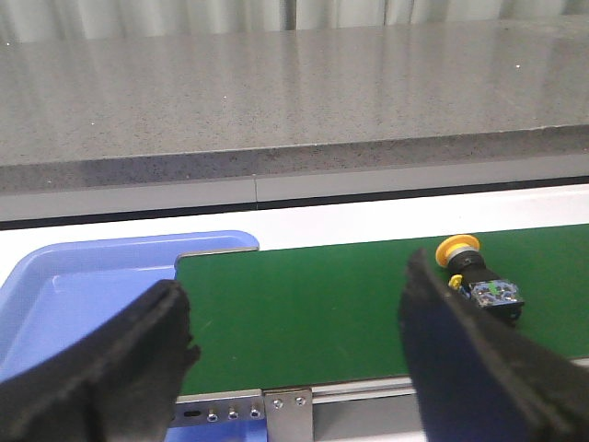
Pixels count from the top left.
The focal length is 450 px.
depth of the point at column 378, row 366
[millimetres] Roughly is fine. 326 mm
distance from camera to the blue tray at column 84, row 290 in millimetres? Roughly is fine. 499 mm
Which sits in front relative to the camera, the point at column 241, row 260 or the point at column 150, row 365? the point at column 150, row 365
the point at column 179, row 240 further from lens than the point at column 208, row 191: no
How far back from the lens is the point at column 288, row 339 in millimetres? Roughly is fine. 348 mm
